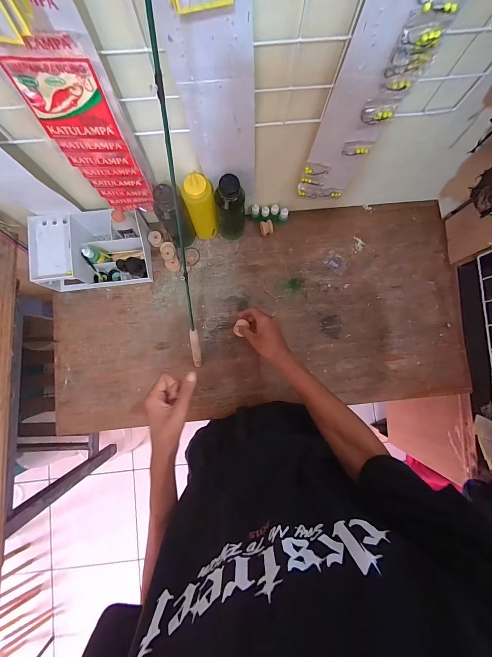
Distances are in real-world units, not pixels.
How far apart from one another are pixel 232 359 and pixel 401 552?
1.618ft

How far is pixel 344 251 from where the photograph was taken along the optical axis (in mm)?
711

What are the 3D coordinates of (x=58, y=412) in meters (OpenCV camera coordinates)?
(-0.430, 0.193, 0.655)

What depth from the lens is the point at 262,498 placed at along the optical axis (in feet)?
1.148

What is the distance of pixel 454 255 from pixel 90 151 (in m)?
0.886

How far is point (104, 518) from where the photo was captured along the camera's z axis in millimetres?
1352

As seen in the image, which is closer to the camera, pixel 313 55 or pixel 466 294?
pixel 313 55

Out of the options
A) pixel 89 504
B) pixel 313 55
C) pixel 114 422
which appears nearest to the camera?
pixel 313 55

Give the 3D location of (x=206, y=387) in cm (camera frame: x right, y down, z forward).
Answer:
(-9.4, 13.9, 67.6)

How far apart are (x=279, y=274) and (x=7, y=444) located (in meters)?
0.699

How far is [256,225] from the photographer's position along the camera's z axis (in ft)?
2.316

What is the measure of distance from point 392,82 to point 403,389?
0.587 metres

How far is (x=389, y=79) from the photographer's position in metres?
0.356

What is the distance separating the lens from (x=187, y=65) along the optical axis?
13.08 inches

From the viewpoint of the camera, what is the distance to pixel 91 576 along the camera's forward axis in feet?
4.337

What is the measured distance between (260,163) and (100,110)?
0.298 metres

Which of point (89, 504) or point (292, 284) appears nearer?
point (292, 284)

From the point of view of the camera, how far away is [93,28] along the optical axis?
30.2 centimetres

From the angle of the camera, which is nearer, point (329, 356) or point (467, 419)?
point (329, 356)

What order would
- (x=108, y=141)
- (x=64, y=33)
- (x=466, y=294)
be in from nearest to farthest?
(x=64, y=33) < (x=108, y=141) < (x=466, y=294)

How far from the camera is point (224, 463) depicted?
17.26 inches

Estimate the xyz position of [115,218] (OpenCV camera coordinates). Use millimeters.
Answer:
(-264, -223, 576)

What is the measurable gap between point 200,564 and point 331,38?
23.39 inches
